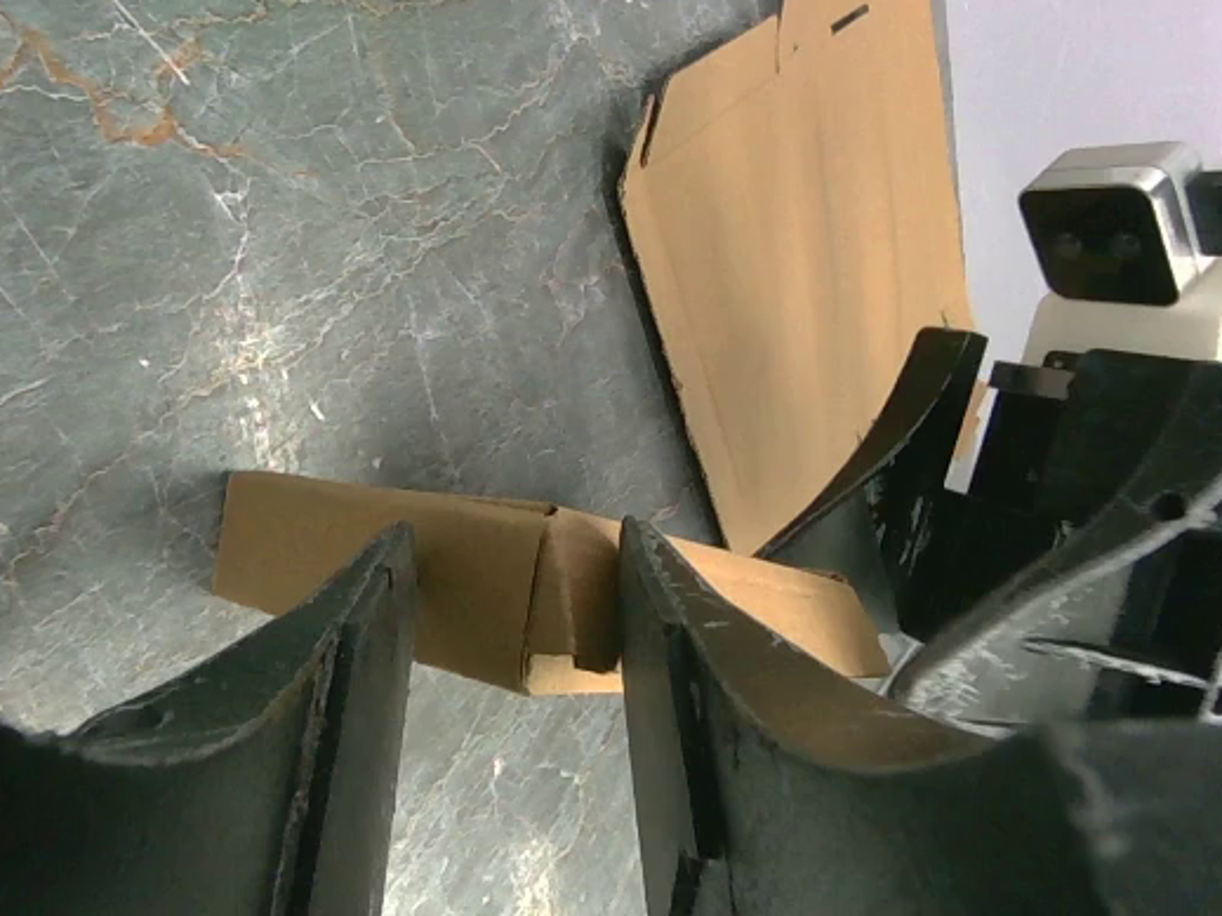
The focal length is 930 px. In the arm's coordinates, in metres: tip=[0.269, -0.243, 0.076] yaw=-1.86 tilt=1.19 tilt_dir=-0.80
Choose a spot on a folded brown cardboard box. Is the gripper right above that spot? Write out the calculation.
Folded brown cardboard box: at (311, 554)
Where the gripper would land: (510, 549)
Offset right in the image ≈ -0.008 m
Offset up in the image ≈ -0.001 m
Image right, in the arm's axes = (cos(yaw), sin(yaw)) = (cos(-1.86), sin(-1.86)) = (-0.285, -0.958)
Image up, in the arm's axes = (-sin(yaw), cos(yaw)) = (0.958, -0.285)
Move = offset right × image right + offset up × image up = -0.008 × (-0.285, -0.958) + (-0.001) × (0.958, -0.285) = (0.001, 0.008) m
New position = tip + move = (0.269, -0.243) + (0.001, 0.008) = (0.270, -0.235) m
Distance to move = √(0.001² + 0.008²) = 0.008 m
Lined up (within 0.02 m)? 0.008 < 0.02, so yes
